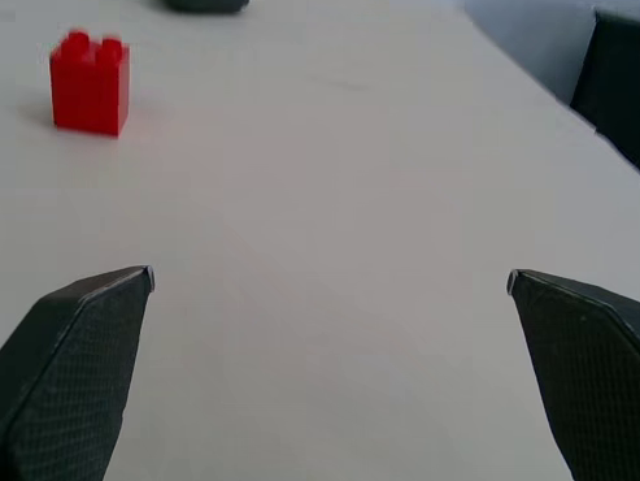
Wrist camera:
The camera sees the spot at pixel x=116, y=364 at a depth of 8.1 cm.
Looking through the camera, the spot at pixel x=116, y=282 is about 8.2 cm away.
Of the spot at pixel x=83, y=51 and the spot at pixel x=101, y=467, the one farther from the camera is the spot at pixel x=83, y=51.
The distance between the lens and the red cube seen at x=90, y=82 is 24.0 cm.
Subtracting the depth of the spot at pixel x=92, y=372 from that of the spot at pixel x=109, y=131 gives 18.7 cm.
